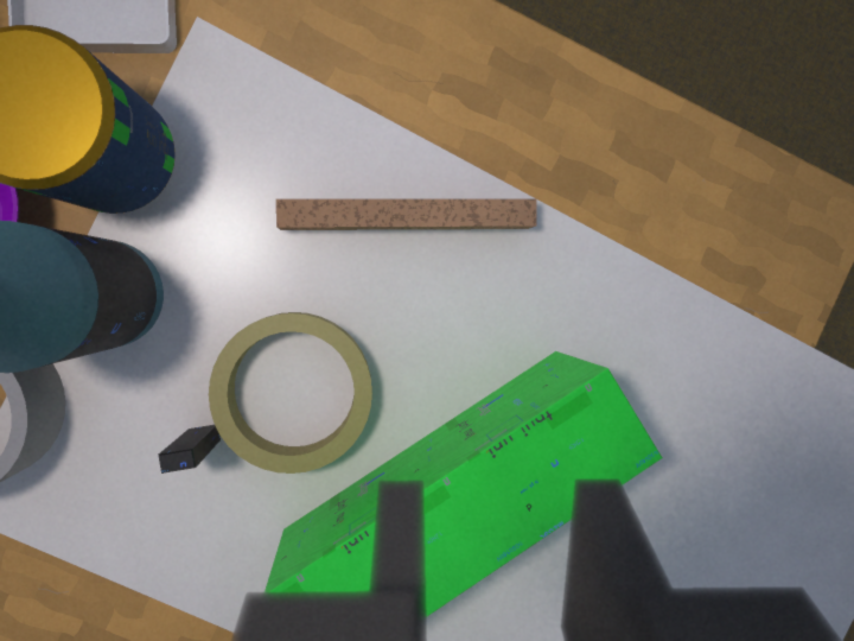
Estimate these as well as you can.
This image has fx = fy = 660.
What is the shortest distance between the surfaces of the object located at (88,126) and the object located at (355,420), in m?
0.096m
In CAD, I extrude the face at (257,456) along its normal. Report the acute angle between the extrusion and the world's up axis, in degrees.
1°
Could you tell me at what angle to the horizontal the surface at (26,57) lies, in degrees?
0°
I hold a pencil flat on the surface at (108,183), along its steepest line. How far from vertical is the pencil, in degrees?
0°
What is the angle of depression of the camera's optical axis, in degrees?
83°
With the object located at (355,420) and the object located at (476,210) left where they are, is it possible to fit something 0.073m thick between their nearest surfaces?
No
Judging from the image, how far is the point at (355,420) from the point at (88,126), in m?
0.214m
